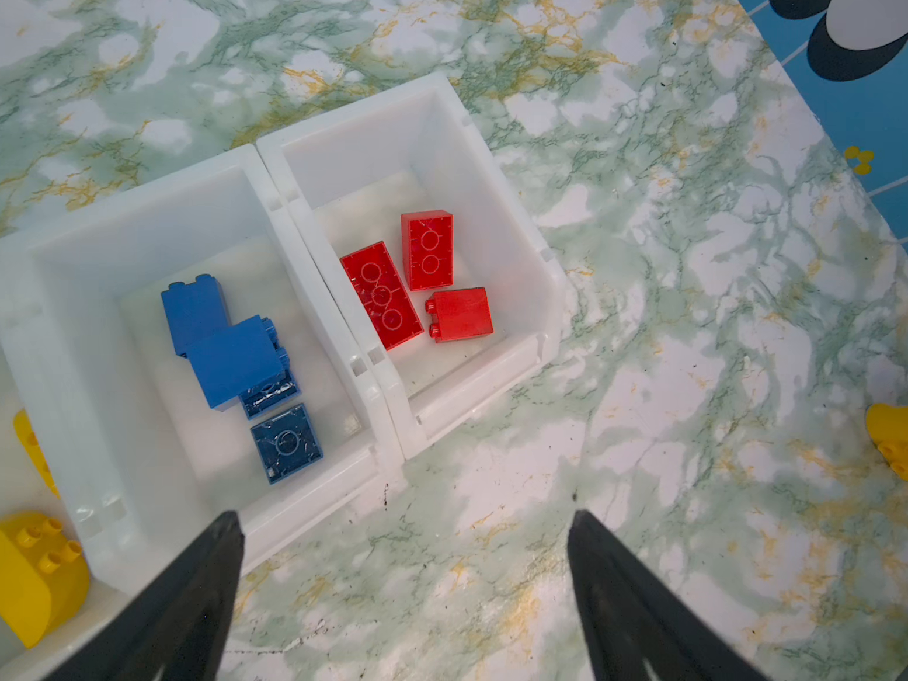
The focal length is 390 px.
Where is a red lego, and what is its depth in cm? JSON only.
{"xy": [373, 274], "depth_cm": 25.8}
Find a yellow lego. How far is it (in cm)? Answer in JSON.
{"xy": [23, 563], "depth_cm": 18.4}
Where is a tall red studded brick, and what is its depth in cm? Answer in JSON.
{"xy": [427, 228], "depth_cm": 27.2}
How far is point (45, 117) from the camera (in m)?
0.267
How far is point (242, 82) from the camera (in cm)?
30.0
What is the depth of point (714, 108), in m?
0.383
